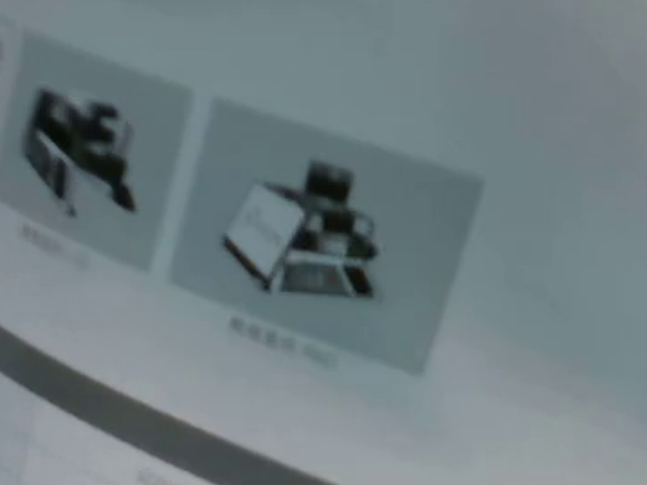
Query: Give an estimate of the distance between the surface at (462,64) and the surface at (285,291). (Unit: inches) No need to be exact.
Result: Close to 2 in.
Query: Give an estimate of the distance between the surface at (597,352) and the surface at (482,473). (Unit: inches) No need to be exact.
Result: Close to 1 in.
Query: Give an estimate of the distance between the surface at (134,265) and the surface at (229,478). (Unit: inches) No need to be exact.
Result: Close to 2 in.
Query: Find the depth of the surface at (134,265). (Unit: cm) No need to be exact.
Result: Its depth is about 21 cm.
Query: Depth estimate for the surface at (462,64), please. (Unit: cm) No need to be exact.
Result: 18 cm or so.
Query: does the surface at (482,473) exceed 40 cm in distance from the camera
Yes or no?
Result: no
